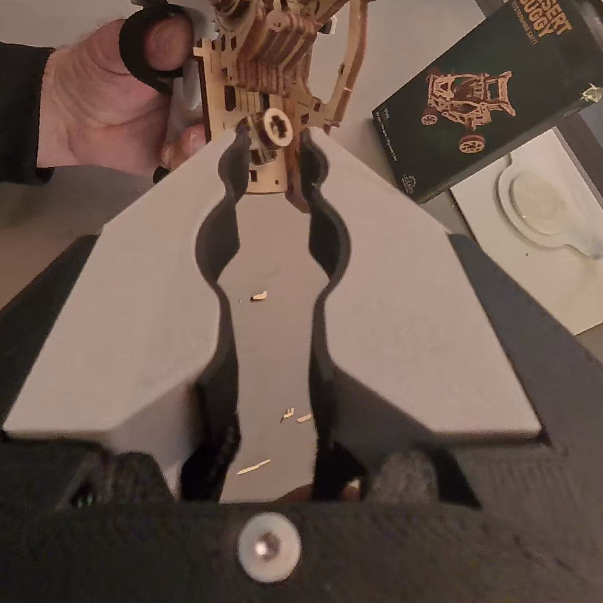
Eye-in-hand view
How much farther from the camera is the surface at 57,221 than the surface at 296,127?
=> Close to 173 millimeters.
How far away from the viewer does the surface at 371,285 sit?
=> Looks like 86 millimeters.
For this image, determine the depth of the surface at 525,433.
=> I'd say 70 millimeters.
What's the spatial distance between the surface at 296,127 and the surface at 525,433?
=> Somewhere around 118 millimeters.
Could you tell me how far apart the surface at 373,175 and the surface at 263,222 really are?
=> Straight line: 288 millimeters.
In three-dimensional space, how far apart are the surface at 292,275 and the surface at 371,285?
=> Just about 303 millimeters.
